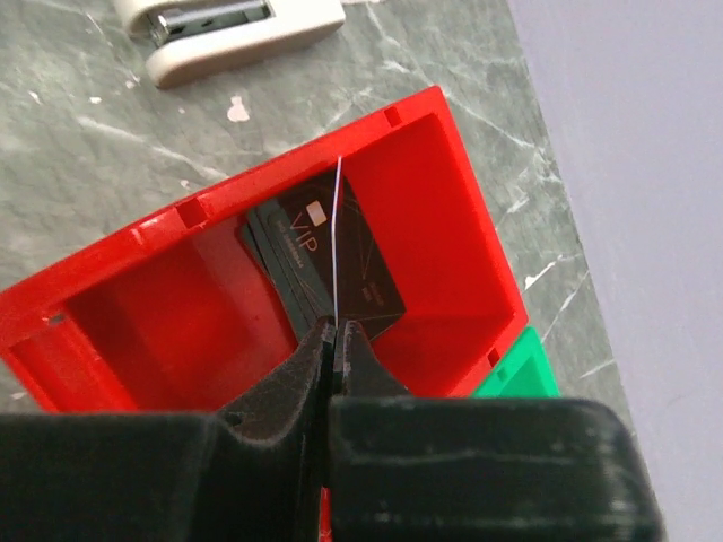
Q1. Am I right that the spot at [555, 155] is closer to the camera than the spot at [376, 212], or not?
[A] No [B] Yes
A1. A

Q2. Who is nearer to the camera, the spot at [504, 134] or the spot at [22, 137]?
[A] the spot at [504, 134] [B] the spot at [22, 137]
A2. B

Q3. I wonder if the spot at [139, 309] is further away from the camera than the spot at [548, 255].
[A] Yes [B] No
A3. B

